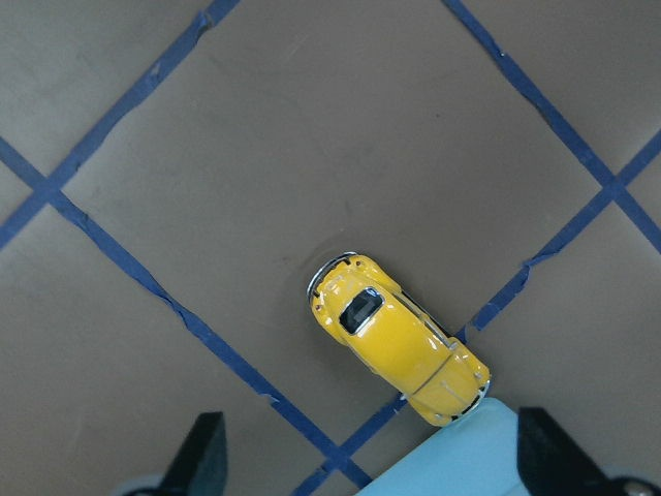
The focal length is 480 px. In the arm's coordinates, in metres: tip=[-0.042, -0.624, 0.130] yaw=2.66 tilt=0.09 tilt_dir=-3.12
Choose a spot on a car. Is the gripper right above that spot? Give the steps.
Car: pixel (362, 307)
Spot straight below the gripper: (339, 340)
Gap right in the picture ~ 0.012 m
Gap up in the picture ~ 0.019 m
Picture right, in the arm's axes = (cos(yaw), sin(yaw)) = (cos(2.66), sin(2.66)) = (-0.886, 0.463)
Picture up, in the arm's axes = (-sin(yaw), cos(yaw)) = (-0.463, -0.886)
Move = gap right * picture right + gap up * picture up = 0.012 * (-0.886, 0.463) + 0.019 * (-0.463, -0.886) = (-0.019, -0.011) m
Target = tip + move = (-0.042, -0.624) + (-0.019, -0.011) = (-0.061, -0.635) m
Length of the move = sqrt((-0.019)**2 + (-0.011)**2) = 0.022 m
Lined up (within 0.02 m)? 0.022 >= 0.02, so no
